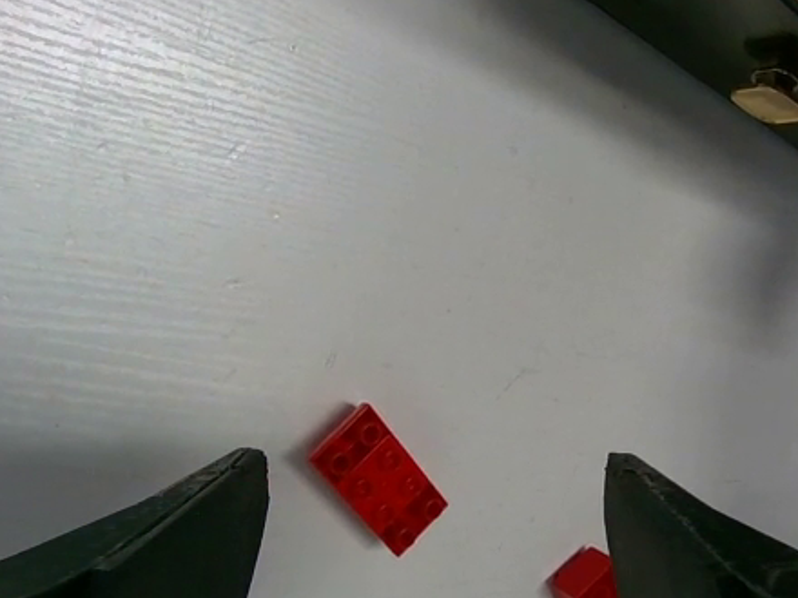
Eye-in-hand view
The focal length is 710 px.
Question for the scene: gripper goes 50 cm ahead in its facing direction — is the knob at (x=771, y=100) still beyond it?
Nope
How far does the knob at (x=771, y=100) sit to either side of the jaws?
14.7 cm right
